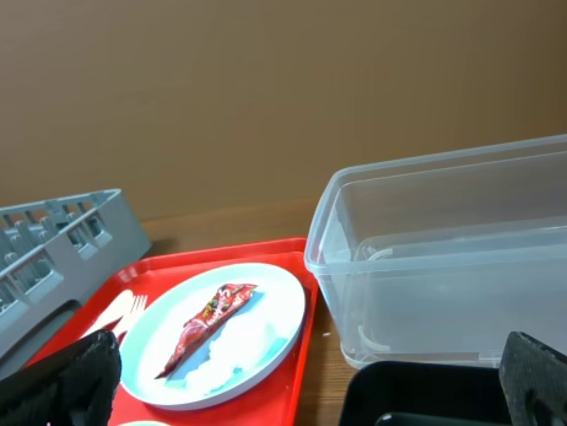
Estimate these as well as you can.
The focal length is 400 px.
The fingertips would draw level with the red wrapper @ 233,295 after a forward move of 27.6 centimeters.
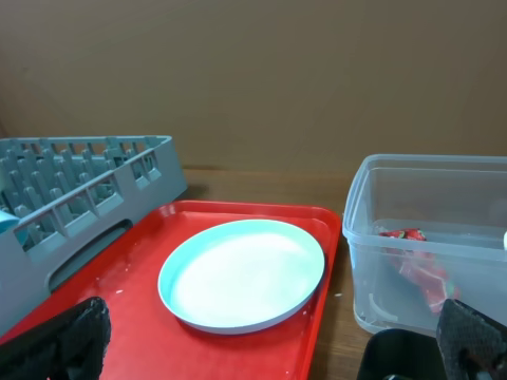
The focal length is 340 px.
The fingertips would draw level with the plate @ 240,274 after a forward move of 24.6 centimeters.
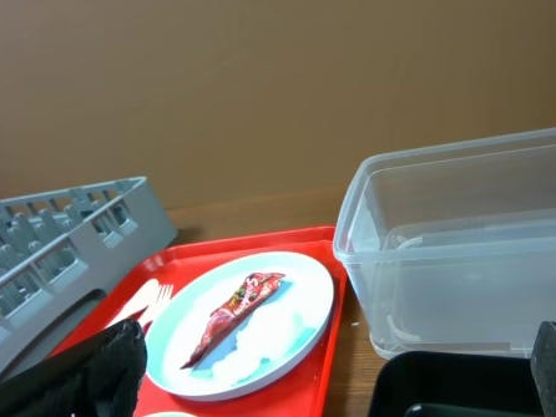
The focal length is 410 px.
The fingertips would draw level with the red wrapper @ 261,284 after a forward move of 27.6 centimeters.
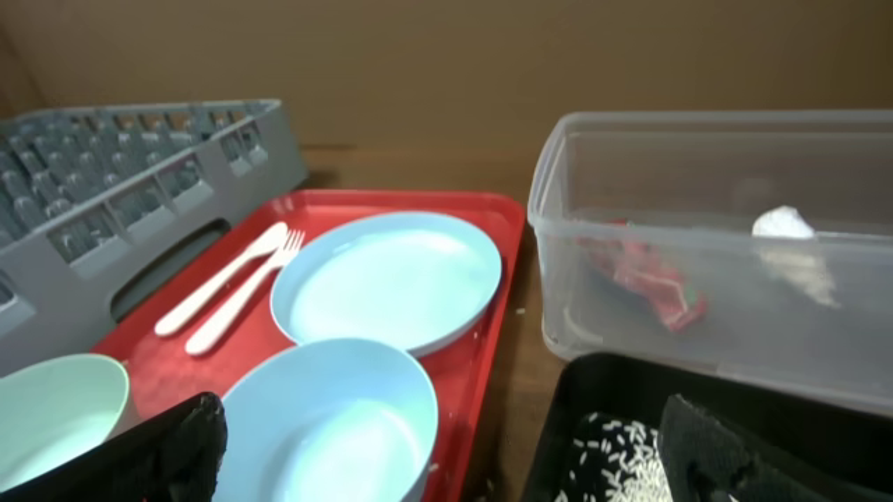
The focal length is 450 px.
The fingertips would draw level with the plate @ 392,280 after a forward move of 26.5 centimeters.
